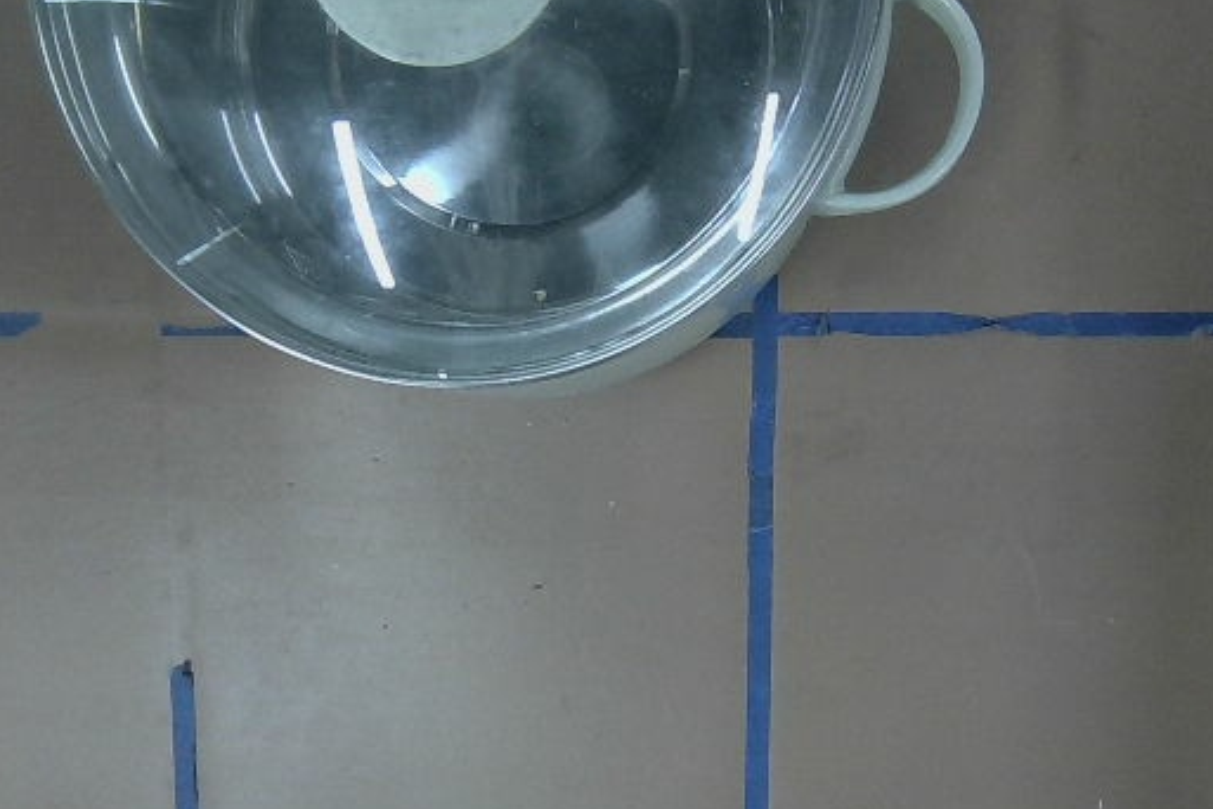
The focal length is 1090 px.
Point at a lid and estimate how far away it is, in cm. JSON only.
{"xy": [440, 150], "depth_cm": 41.7}
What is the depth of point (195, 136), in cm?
34.6
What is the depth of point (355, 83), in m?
0.411
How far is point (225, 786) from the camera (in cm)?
47.0
